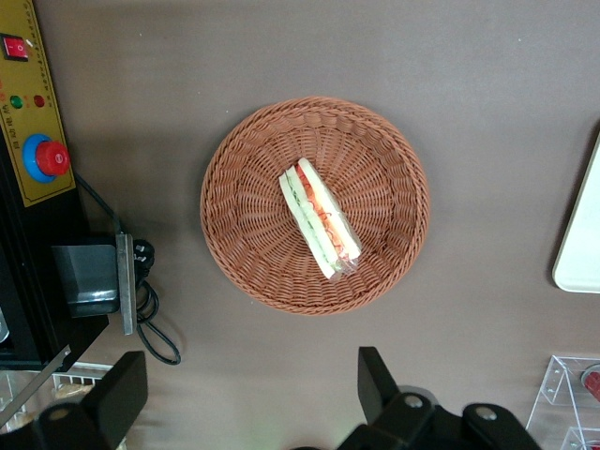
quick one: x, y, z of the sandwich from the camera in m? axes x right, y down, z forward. (0.019, -0.008, 0.426)
